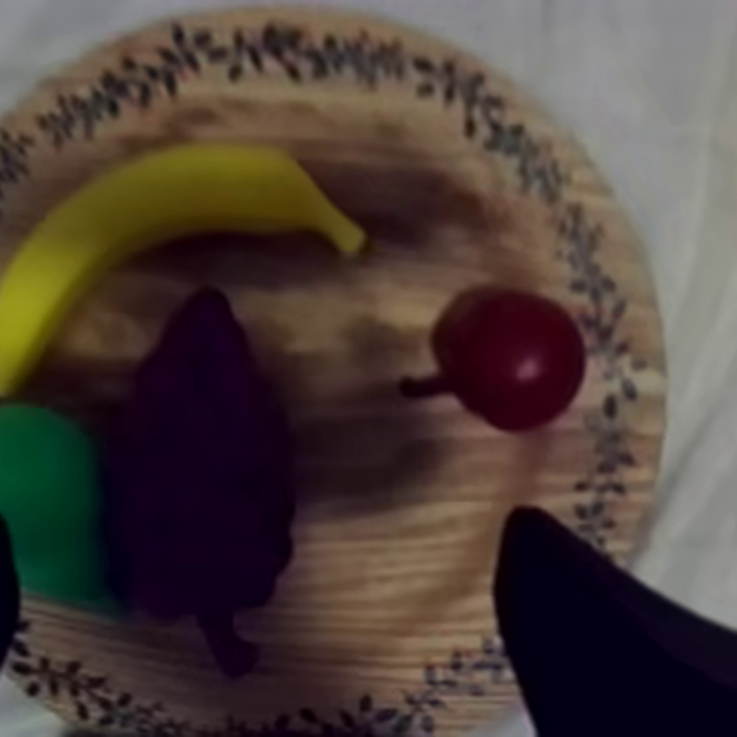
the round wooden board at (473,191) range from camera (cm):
27.3
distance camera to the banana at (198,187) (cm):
25.3
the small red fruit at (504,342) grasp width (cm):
4.3
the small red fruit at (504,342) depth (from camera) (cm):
23.6
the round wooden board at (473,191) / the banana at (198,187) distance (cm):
10.1
